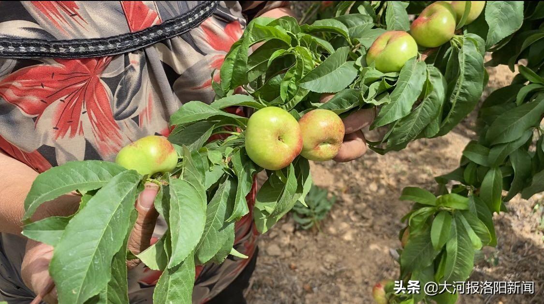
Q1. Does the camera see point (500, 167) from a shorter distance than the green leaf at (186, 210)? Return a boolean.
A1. false

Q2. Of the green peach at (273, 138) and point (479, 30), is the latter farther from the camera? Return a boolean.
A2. true

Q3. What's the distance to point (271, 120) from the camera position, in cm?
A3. ~49.9 cm

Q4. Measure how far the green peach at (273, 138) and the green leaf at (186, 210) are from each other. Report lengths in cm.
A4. ~10.4 cm

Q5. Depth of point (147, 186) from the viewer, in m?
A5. ~0.461 m

